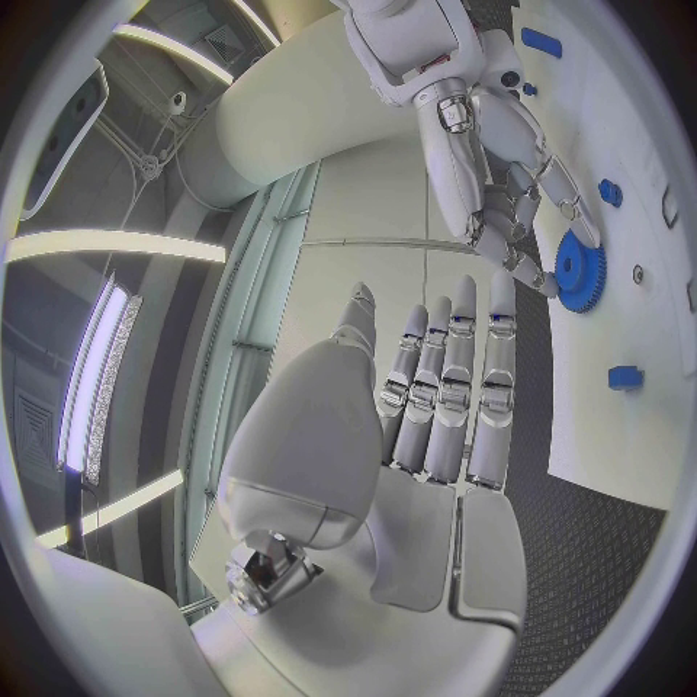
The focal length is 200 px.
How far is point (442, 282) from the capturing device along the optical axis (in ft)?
2.982

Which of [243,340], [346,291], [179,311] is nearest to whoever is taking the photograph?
[346,291]

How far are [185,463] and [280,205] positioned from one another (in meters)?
2.496

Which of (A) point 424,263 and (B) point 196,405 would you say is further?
(B) point 196,405

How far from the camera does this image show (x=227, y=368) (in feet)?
6.013

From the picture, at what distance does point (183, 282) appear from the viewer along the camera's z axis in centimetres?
134.4

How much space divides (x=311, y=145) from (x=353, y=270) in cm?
80.9

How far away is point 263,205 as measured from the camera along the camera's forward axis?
1801mm

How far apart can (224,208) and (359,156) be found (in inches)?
52.25

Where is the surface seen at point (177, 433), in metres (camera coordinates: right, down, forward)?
(-1.556, 0.570, 1.316)

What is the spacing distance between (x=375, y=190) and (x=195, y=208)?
5.138ft

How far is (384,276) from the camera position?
1038 mm

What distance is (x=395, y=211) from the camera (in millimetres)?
1058

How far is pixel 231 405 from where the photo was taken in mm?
1835

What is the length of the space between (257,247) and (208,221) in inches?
22.97

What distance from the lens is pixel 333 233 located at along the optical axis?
121.5 cm

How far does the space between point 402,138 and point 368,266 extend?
915 mm

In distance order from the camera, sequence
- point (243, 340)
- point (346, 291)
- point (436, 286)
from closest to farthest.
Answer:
1. point (436, 286)
2. point (346, 291)
3. point (243, 340)

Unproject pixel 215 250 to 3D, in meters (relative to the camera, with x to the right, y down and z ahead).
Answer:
(-1.048, -0.640, 1.237)

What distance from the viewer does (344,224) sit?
118.8 cm

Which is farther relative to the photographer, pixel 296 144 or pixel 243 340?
pixel 243 340

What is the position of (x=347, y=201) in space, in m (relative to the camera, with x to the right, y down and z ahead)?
(-0.027, -0.840, 1.206)

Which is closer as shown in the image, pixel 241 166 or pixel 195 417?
pixel 241 166
